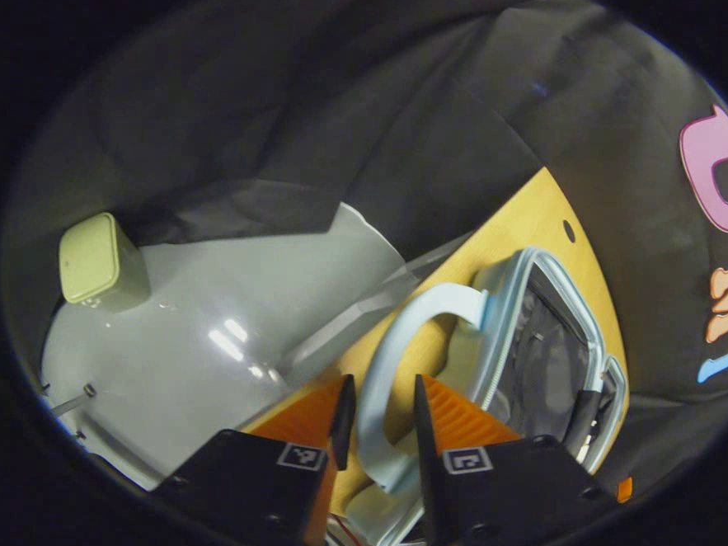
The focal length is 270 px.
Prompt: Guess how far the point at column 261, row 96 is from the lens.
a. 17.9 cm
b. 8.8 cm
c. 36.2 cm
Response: c

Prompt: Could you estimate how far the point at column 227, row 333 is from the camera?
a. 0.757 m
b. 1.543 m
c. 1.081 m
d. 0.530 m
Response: a

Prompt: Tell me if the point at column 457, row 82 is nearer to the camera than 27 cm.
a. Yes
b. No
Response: b

